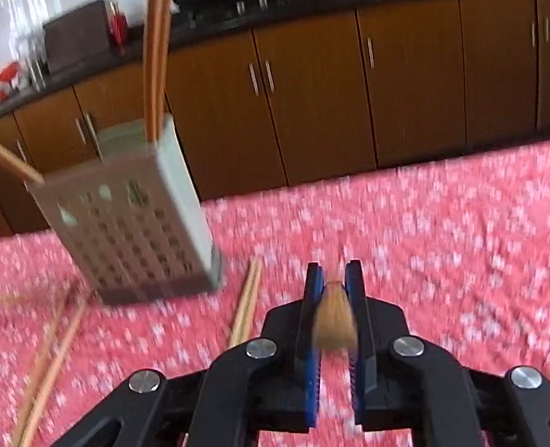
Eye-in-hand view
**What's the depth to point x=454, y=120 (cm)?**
It's roughly 144.2 cm from the lens.

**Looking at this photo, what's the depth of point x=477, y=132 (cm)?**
About 147.1 cm.

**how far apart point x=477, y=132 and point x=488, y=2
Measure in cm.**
It comes to 58.3 cm.

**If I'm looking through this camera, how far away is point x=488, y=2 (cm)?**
Approximately 113.8 cm.

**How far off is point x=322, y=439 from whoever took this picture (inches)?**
The depth is 8.1 in.

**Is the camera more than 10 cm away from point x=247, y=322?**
yes

